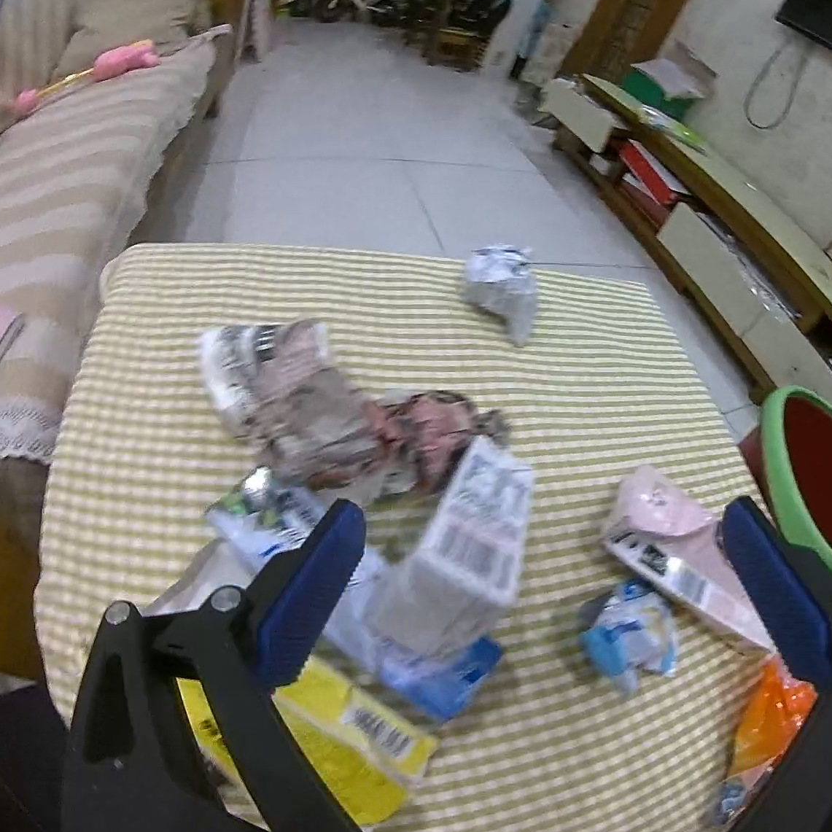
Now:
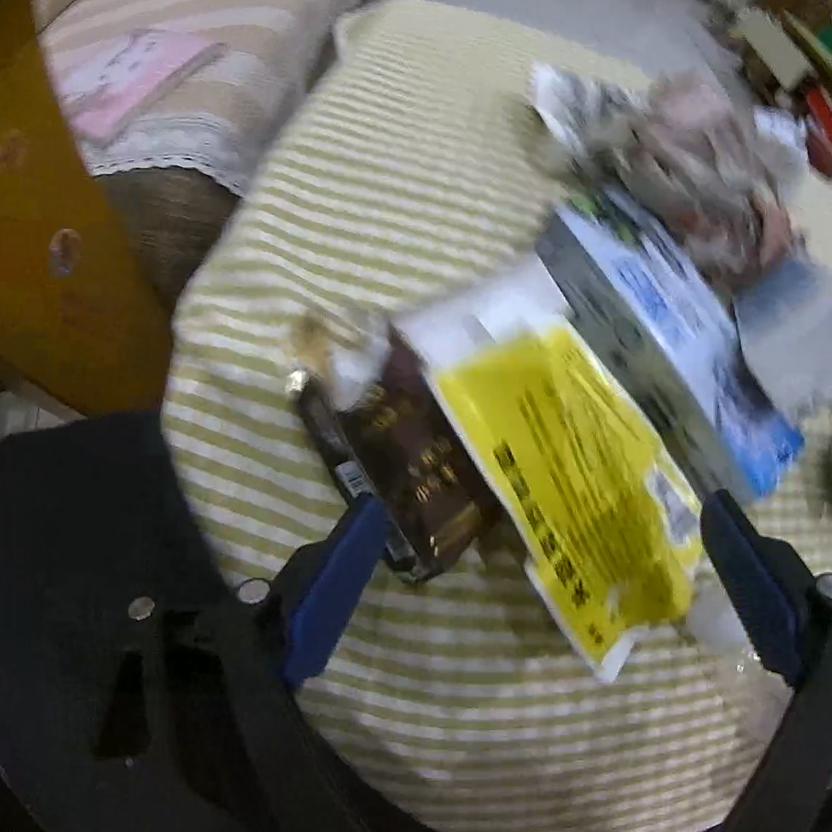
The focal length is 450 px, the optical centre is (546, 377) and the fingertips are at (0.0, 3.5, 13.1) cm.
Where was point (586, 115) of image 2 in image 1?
[249, 371]
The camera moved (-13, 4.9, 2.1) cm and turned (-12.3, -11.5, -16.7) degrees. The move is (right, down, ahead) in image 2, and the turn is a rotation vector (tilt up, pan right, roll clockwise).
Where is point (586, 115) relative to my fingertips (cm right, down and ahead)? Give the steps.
Match in image 1: (249, 371)
Lens distortion: too large to triangulate
Depth ≈ 20.7 cm
Right of the camera ≈ 2.1 cm
Down from the camera ≈ -13.7 cm
From the fingertips = (right, down, depth) − fingertips = (2.1, -13.7, 20.7) − (0.0, 3.5, 13.1) = (2.1, -17.2, 7.6) cm
If I closed now, would that point be between the fingertips? no
